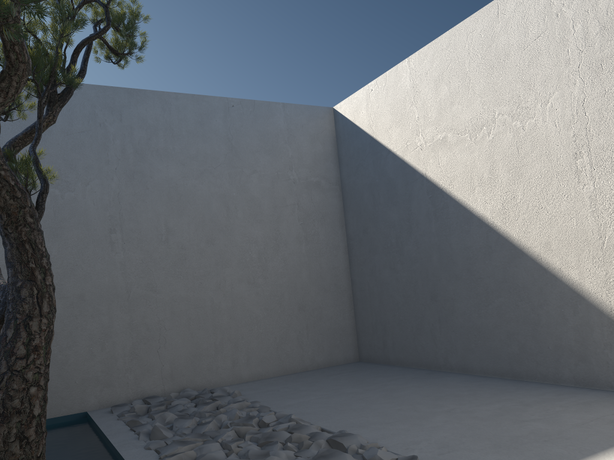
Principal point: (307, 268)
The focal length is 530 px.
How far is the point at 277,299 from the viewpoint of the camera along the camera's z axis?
17.2 feet

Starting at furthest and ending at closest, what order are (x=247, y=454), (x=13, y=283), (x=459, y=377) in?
(x=459, y=377)
(x=247, y=454)
(x=13, y=283)

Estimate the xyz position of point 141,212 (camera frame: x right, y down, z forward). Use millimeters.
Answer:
(-1460, -489, 4671)

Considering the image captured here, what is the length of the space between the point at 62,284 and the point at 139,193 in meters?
1.01

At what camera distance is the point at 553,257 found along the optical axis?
3.55m

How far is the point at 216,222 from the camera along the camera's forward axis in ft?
16.4

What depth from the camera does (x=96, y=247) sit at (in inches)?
176

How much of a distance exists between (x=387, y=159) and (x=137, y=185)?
2.30 metres

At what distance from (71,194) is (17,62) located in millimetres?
3189

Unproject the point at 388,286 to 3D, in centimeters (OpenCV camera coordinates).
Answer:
(78, 18, 512)

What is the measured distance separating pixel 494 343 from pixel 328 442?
1.89 m

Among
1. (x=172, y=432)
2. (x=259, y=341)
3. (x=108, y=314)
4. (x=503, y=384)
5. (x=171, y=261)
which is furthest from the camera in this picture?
(x=259, y=341)

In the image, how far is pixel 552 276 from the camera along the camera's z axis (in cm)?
357

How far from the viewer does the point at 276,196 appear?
5329 mm

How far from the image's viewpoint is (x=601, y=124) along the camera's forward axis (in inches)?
126

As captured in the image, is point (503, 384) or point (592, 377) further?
point (503, 384)

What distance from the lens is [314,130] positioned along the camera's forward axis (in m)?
5.61

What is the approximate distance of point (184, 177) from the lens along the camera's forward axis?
4.89 meters

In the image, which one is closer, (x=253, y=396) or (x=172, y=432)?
(x=172, y=432)

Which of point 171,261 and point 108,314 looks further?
point 171,261

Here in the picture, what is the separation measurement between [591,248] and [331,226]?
277 centimetres

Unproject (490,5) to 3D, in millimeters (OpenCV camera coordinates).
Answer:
(1337, -1913, 3857)

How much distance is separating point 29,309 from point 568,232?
3159 millimetres
